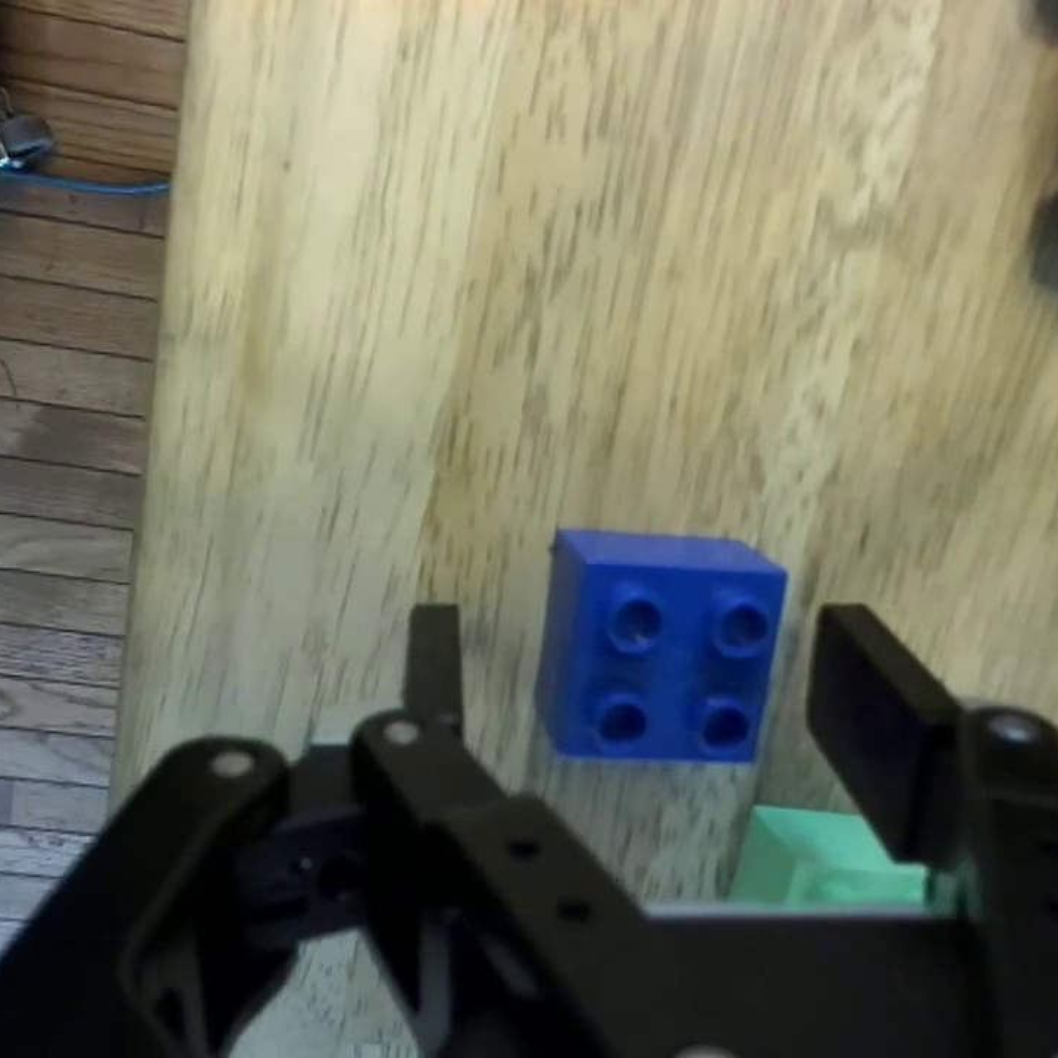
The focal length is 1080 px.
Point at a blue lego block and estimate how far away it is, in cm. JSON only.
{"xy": [660, 645], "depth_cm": 16.2}
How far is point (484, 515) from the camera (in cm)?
17.6
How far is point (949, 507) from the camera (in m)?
0.182
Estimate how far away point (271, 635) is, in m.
0.178
